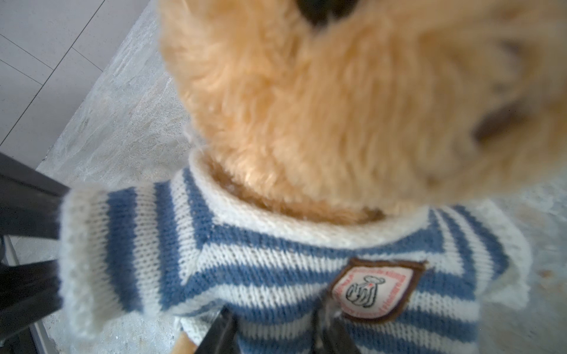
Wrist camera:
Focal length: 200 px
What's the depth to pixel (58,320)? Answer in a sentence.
The camera is 23.8 centimetres from pixel (58,320).
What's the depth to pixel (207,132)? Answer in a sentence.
The camera is 6.8 centimetres from pixel (207,132).
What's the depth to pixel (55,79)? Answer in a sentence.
The camera is 42.9 centimetres from pixel (55,79).
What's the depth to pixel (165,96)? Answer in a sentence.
The camera is 30.3 centimetres from pixel (165,96).
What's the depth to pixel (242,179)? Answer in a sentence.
The camera is 7.2 centimetres from pixel (242,179).
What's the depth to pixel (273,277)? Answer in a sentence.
The camera is 7.3 centimetres from pixel (273,277).
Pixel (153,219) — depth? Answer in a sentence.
That's 7.9 centimetres.
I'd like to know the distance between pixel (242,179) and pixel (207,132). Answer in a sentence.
The distance is about 1.9 centimetres.
